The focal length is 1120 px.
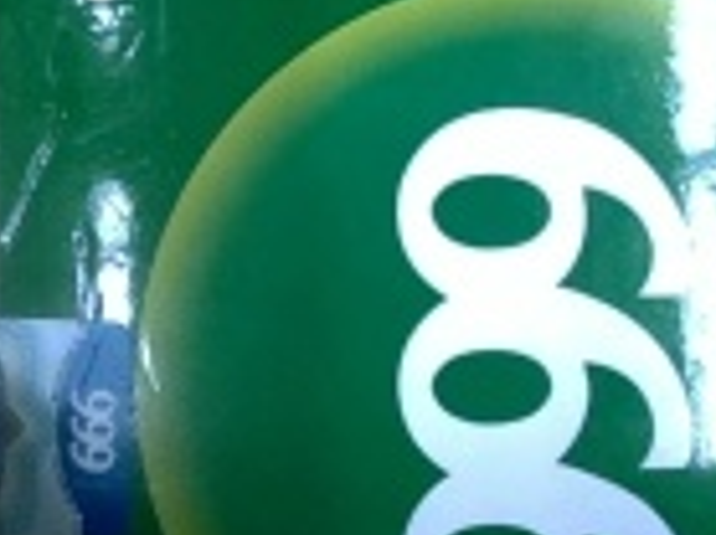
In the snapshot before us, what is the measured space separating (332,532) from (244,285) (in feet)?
0.060

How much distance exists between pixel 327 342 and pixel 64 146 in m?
0.023

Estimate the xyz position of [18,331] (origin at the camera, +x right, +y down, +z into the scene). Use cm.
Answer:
(-2.4, 0.5, 8.0)

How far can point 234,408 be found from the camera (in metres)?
0.079

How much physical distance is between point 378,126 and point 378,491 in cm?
2.6

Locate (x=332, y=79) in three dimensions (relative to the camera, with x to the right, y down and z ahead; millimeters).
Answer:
(-2, -13, 78)

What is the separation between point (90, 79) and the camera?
78 mm

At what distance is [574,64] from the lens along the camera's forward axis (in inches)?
3.04

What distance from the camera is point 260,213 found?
7.8 cm

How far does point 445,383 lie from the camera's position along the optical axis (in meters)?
0.078

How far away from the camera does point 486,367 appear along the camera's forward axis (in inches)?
3.07

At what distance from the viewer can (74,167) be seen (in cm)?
7.9

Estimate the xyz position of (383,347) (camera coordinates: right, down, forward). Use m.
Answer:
(0.002, 0.006, 0.078)

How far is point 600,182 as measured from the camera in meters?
0.077

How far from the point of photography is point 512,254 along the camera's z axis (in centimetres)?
7.8
